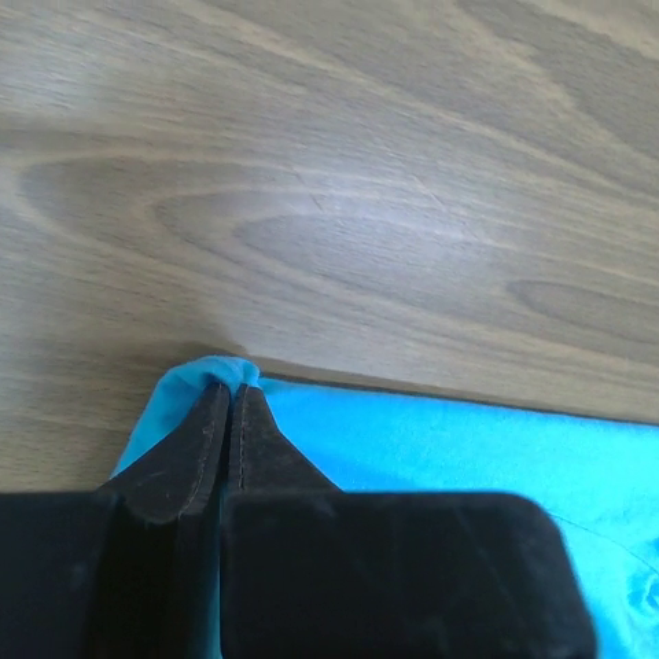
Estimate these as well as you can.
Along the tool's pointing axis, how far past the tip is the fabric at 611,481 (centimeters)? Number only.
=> 0.7
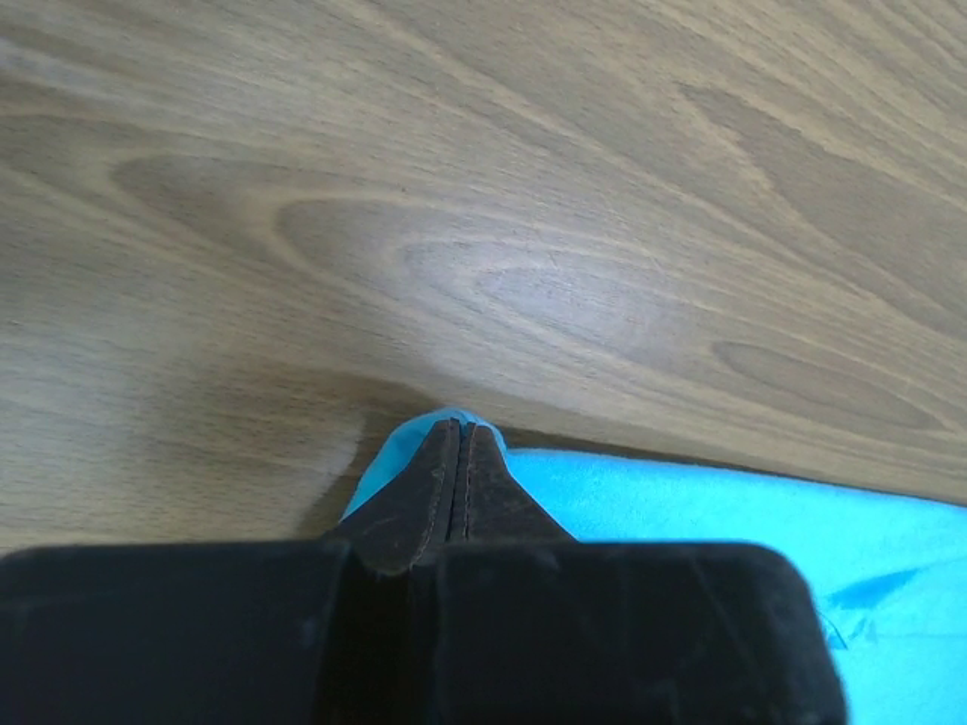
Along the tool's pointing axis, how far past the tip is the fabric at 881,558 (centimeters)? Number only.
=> 2.4
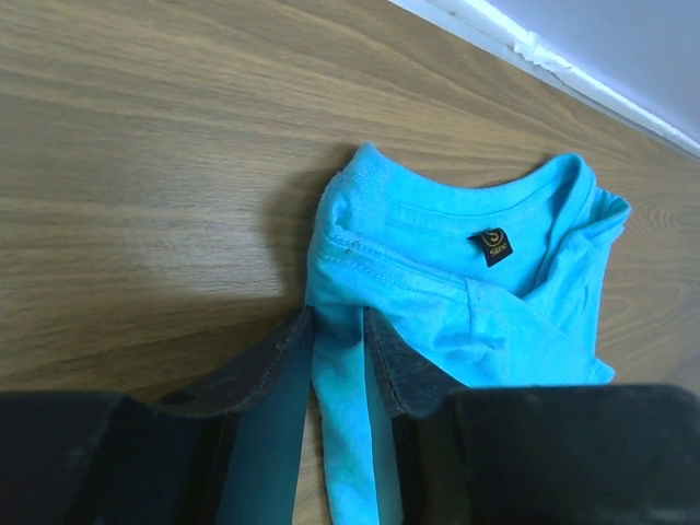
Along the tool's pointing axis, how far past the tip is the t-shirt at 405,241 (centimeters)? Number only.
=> 3.7
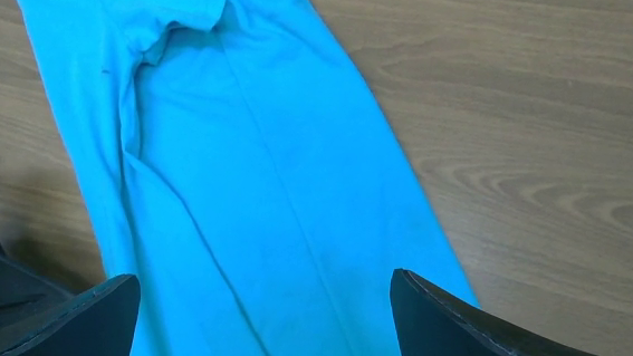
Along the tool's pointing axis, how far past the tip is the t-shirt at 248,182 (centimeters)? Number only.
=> 14.9
